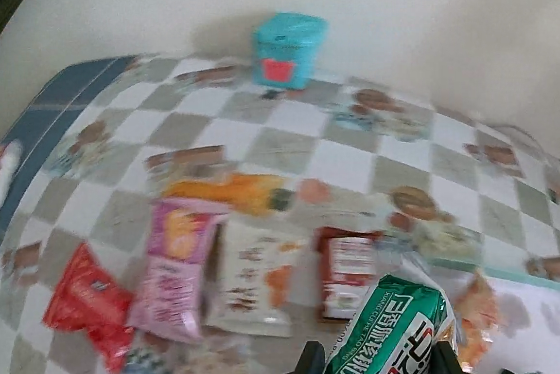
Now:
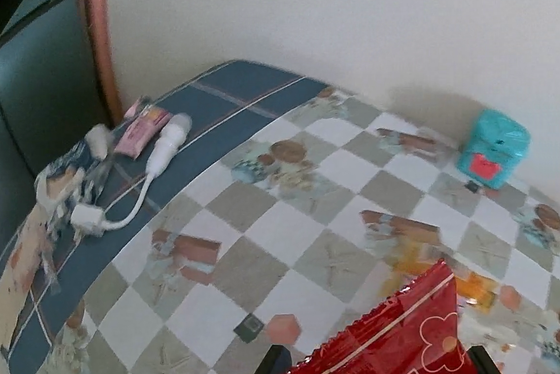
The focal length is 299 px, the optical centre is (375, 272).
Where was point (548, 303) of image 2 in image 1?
[372, 186]
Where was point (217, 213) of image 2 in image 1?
[38, 216]
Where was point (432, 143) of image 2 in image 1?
[231, 69]
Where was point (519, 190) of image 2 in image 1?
[331, 82]
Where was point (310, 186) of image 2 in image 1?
[105, 155]
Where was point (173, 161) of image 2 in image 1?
[12, 186]
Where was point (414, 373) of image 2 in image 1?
moved
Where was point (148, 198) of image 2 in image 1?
out of view
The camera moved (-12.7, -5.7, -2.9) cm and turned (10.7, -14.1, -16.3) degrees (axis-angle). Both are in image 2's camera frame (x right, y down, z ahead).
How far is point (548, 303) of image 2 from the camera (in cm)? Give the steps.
Same point in image 1: (372, 186)
Lens distortion: too large to triangulate
Depth by eye ≈ 32.3 cm
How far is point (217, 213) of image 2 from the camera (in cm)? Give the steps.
Same point in image 1: (38, 216)
Lens distortion: too large to triangulate
Depth by eye ≈ 29.3 cm
